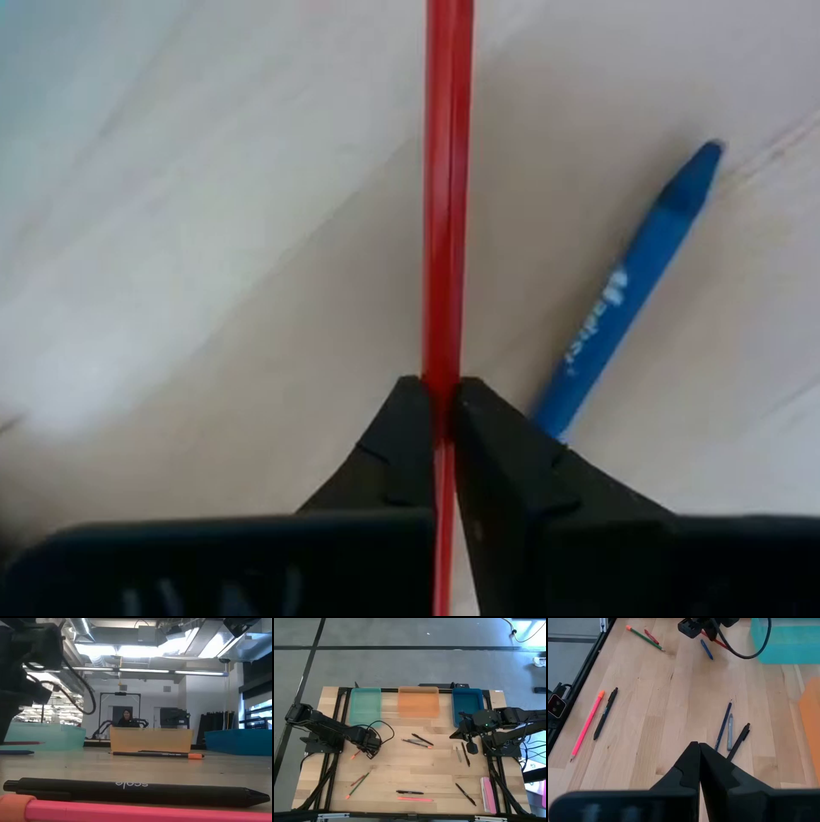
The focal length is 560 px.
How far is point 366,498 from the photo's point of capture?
6.2 centimetres

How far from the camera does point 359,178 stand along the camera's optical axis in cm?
11.4

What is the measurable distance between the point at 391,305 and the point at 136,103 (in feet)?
0.224

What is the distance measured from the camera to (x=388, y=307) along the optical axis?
0.121 m

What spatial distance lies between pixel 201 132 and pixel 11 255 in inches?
2.29

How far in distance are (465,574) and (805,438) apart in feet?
0.271

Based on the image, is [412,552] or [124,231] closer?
[412,552]

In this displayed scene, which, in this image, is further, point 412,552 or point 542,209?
point 542,209

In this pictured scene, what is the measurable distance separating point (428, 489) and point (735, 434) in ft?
0.290

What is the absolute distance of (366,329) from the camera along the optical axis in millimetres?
123

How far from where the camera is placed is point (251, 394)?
13.1 centimetres

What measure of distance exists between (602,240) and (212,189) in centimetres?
8.2

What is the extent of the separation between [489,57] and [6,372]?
13.9 cm

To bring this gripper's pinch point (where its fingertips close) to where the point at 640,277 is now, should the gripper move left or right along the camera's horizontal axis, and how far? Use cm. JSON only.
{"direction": "right", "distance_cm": 3.8}

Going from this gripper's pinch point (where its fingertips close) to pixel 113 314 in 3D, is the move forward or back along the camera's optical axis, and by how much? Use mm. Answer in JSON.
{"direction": "forward", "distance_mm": 20}

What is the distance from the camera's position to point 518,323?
0.390ft

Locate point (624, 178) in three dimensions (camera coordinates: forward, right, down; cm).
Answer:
(10.8, 4.1, -2.5)

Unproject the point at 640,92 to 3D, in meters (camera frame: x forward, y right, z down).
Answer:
(0.103, 0.042, -0.040)

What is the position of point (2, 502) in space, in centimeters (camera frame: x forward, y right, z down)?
(15.0, -11.5, 5.5)

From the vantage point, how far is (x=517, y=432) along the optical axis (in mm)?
81

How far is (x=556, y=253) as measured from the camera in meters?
0.114

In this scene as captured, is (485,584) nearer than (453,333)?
Yes

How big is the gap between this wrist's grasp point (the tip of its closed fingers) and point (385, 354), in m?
0.022

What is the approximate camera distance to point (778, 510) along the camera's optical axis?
12.5 cm

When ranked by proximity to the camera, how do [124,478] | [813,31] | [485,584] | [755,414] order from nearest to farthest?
[485,584]
[813,31]
[755,414]
[124,478]

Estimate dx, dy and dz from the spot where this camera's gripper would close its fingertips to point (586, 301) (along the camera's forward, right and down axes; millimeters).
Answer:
(6, 30, -21)

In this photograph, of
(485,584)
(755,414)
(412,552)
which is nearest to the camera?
(412,552)
